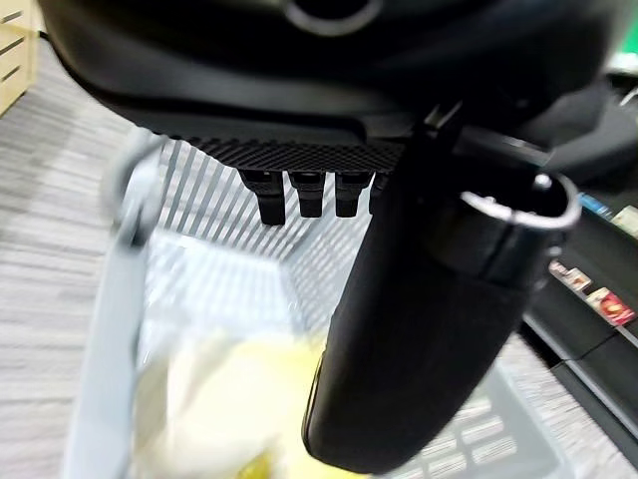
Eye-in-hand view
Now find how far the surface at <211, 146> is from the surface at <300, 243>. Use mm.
Somewhere around 416 millimeters.

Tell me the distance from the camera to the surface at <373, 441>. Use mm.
88 millimeters.

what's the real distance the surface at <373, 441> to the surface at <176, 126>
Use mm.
It comes to 96 millimeters.

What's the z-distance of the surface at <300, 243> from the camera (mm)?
The surface at <300, 243> sits about 492 millimeters away.

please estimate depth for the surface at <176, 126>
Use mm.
Estimated at 64 millimeters.

